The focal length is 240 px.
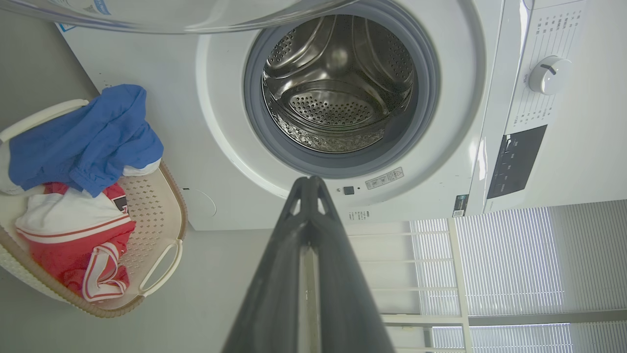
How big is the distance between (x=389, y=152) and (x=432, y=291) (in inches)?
79.71

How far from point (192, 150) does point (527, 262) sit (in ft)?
8.223

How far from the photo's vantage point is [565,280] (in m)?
1.755

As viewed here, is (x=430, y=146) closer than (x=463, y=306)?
Yes

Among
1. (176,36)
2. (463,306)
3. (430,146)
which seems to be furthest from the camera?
(463,306)

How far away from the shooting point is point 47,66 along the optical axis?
40.4 cm

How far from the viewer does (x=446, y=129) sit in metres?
0.437

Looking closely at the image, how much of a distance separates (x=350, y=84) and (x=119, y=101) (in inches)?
24.23

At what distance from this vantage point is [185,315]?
0.665 metres

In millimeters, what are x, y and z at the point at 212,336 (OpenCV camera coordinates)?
(-320, 533, 756)

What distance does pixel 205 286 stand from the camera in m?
0.760

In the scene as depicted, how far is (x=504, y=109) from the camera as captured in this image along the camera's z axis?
397 mm

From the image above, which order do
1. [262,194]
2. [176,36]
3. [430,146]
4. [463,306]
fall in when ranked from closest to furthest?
[176,36]
[430,146]
[262,194]
[463,306]

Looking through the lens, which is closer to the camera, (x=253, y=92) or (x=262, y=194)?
(x=253, y=92)

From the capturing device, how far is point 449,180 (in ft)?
1.592

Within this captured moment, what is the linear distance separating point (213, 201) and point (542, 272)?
98.38 inches

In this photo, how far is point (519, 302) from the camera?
1.832 m

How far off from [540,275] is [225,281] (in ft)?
7.754

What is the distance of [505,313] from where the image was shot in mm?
1850

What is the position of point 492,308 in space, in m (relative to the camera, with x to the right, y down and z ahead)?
(1.455, 1.123, 1.878)

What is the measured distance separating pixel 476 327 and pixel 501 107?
7.483ft

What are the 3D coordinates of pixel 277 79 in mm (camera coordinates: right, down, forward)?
(-116, -303, 806)
